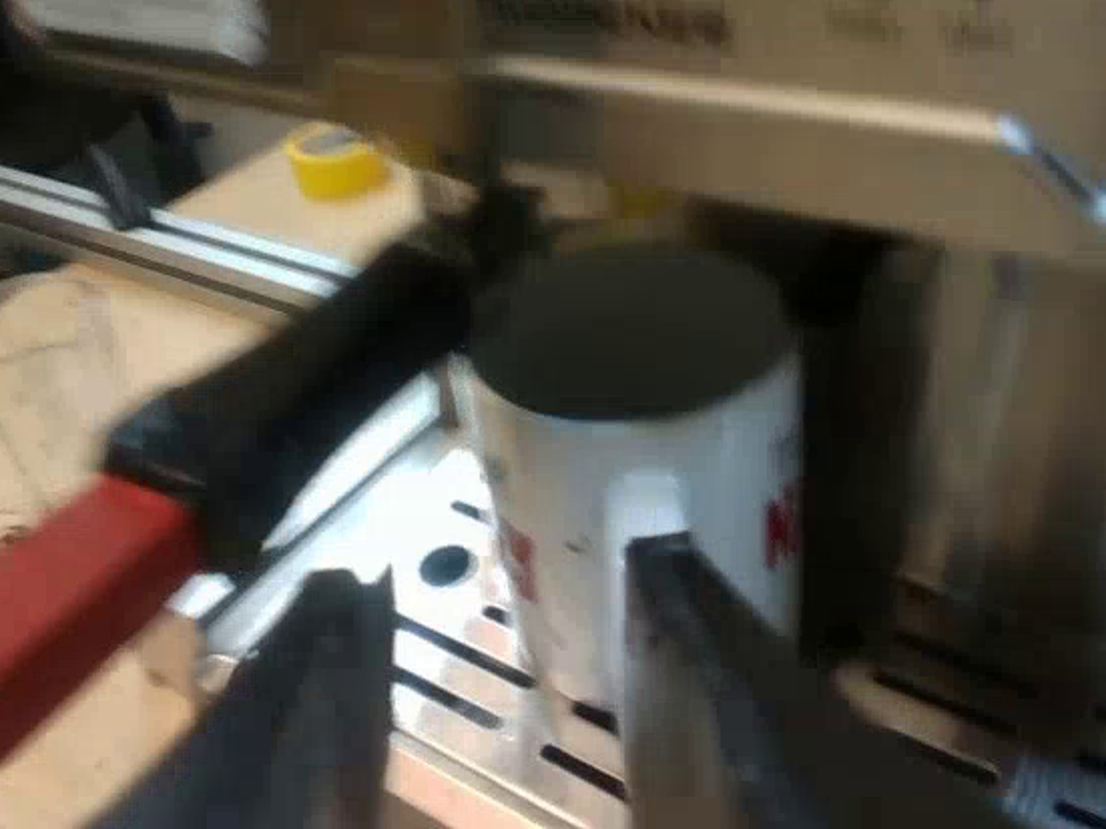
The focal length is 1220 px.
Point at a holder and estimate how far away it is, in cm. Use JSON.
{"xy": [304, 376], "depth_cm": 21.8}
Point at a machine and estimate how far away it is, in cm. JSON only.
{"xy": [725, 7], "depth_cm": 16.0}
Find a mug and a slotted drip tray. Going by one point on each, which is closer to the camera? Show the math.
Mug: at (645, 448), depth: about 26.2 cm
Slotted drip tray: at (460, 565), depth: about 37.8 cm
Depths: 26.2 < 37.8
Closer: mug
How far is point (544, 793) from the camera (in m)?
0.31
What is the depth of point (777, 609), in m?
0.30
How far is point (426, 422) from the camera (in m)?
0.45
